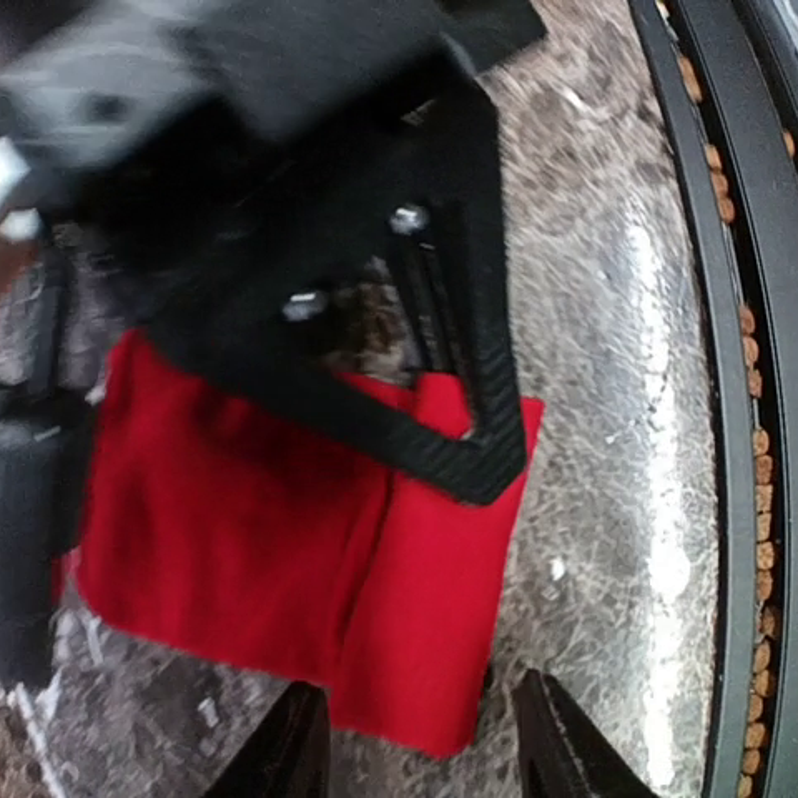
### Looking at the gripper, is the red cloth near [251, 544] off to its left or its right?
The answer is left.

